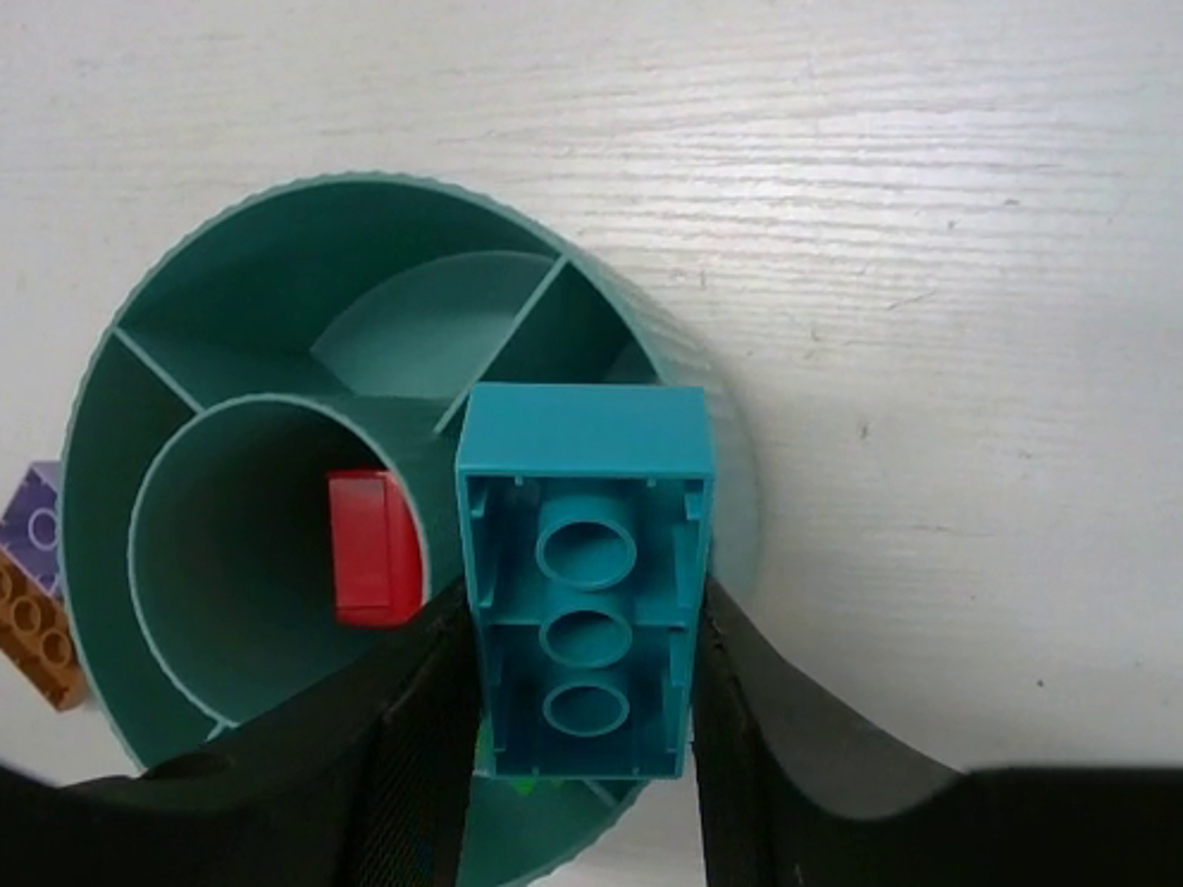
To bring the camera into contact with one of the purple brick at (x=25, y=530) or the red lego at (x=375, y=547), which needs less travel? the red lego
In the picture, is moving to the purple brick at (x=25, y=530) from the centre a move towards or away from the right edge? away from
A person stands in front of the camera, facing it. Which of their hands, right or left, is farther from the red lego at (x=375, y=547)? left
Suppose a toss meant for the red lego at (x=375, y=547) hit the blue brick at (x=583, y=480) instead. Did it go wide to the right or left of the target, as seen by the camera? right
If the photo is rotated 180 degrees, on which side of the blue brick at (x=583, y=480) does the purple brick at (x=25, y=530) appear, left or right? right
A helper must lay a rope straight from the camera to one object. Which requires the shortest rope, the purple brick at (x=25, y=530) or the red lego at (x=375, y=547)? the red lego
